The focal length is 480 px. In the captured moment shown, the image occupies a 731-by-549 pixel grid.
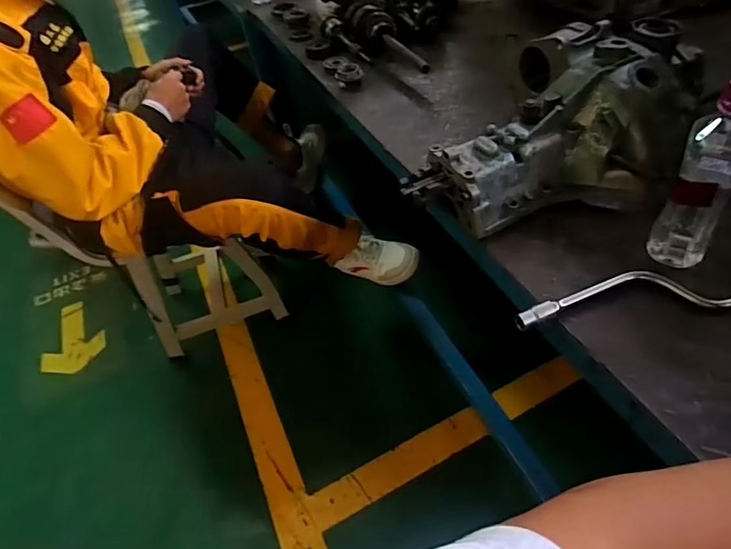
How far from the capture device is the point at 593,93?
58.0 centimetres

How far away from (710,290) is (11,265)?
2.23 meters

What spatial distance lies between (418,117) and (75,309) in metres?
1.44

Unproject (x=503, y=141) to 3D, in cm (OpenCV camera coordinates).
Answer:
(17.4, -16.7, 59.0)

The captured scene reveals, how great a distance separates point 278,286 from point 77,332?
2.300ft

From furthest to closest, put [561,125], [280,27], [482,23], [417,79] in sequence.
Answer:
[280,27] → [482,23] → [417,79] → [561,125]

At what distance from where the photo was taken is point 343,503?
3.632 feet

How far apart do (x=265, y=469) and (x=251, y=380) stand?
0.930 ft

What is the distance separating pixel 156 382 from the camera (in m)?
1.47

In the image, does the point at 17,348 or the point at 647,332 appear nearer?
the point at 647,332

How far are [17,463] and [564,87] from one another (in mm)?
1512

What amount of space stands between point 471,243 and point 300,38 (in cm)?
80.2

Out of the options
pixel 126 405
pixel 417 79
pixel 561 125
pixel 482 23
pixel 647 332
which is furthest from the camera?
pixel 126 405

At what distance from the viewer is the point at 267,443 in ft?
4.09

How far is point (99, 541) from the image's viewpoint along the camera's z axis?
3.779 feet

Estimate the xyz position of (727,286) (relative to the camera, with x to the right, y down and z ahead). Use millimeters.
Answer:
(396, 12, 497)

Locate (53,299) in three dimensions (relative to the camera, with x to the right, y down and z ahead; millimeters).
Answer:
(-1076, 84, 1742)

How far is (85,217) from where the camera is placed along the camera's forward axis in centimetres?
89.4

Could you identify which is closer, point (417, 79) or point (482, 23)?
point (417, 79)

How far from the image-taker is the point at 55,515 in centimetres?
120.2

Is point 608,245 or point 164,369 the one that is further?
point 164,369

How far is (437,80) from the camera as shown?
0.93 meters

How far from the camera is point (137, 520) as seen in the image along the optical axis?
1.17m
